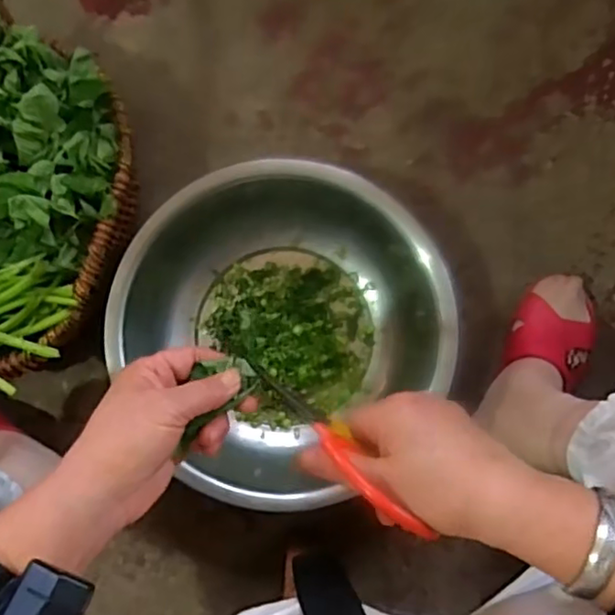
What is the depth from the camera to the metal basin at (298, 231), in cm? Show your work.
Edges: (103, 333), (458, 333)
Real size across the line of sight ≈ 39.8 cm
Size in the image = 458 - 103 = 355 px
Focal length ≈ 610 px
Distance = focal length * real size / size in the image = 610 * 39.8 / 355 = 68.4 cm
